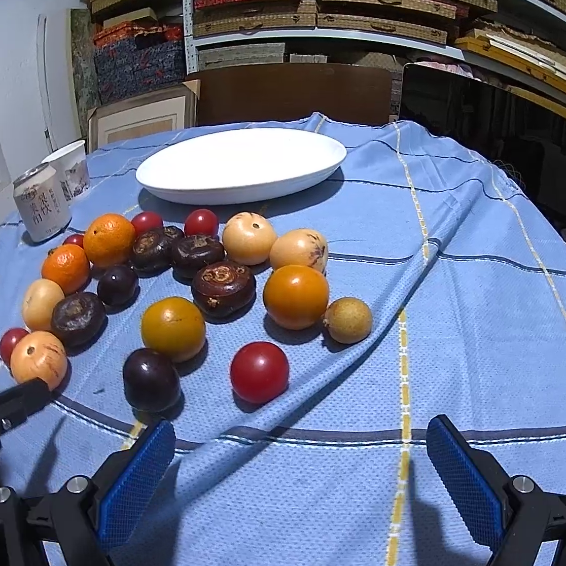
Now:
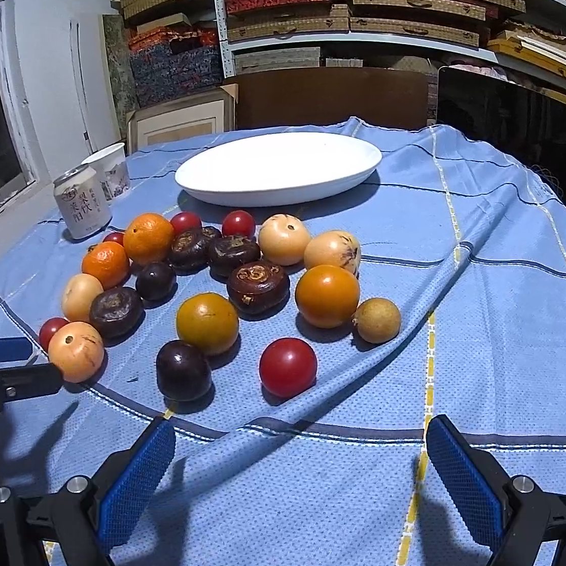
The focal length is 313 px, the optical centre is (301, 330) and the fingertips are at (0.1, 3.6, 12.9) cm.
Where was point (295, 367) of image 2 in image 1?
[267, 372]
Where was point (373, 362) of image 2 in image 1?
[346, 364]
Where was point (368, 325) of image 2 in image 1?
[340, 326]
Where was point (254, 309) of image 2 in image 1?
[221, 312]
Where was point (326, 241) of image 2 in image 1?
[293, 239]
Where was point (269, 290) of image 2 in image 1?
[235, 292]
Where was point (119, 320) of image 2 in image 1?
[82, 328]
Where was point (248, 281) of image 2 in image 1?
[213, 282]
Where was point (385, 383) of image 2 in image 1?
[359, 384]
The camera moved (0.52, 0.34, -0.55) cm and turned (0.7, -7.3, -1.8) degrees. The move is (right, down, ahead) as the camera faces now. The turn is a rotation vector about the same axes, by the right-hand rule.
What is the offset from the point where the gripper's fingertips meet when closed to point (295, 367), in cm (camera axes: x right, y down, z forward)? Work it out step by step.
In image 1: (267, 372)
Lens distortion: small
Corrected for the turn = (267, 372) rotated by (-0.7, 7.3, 1.8) degrees = (306, 375)
Disparity in x = 306 - 295 = 11 px
Pixels from centre = 306 - 301 = 5 px
Depth = (focal length · move right - pixels from centre · move ahead) / disparity = (313 · 0.52 - 5 · (-0.55)) / 11 = (162.76 - (-2.75)) / 11 = 165.51 / 11 = 15.0 cm
Right of the camera = (x - centre x) · depth / focal length = (295 - 301) · 15.0 / 313 = -0.3 cm
Down from the camera = (y - centre y) · depth / focal length = (367 - 330) · 15.0 / 313 = 1.8 cm
Offset = (right, down, depth) - fingertips = (-0.3, 1.8, 15.0) - (0.1, 3.6, 12.9) = (-0.4, -1.8, 2.1) cm
Is that point where the fingertips would close? no
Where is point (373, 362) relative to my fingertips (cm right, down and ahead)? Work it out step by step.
In image 1: (346, 364)
Lens distortion: small
Corrected for the turn = (346, 364) rotated by (-0.7, 7.3, 1.8) degrees = (387, 371)
Disparity in x = 387 - 373 = 14 px
Pixels from centre = 387 - 301 = 86 px
Depth = (focal length · move right - pixels from centre · move ahead) / disparity = (313 · 0.52 - 86 · (-0.55)) / 14 = (162.76 - (-47.3)) / 14 = 210.06 / 14 = 15.0 cm
Right of the camera = (x - centre x) · depth / focal length = (373 - 301) · 15.0 / 313 = 3.5 cm
Down from the camera = (y - centre y) · depth / focal length = (362 - 330) · 15.0 / 313 = 1.5 cm
Offset = (right, down, depth) - fingertips = (3.5, 1.5, 15.0) - (0.1, 3.6, 12.9) = (3.4, -2.1, 2.1) cm
Is that point where the fingertips would close? no
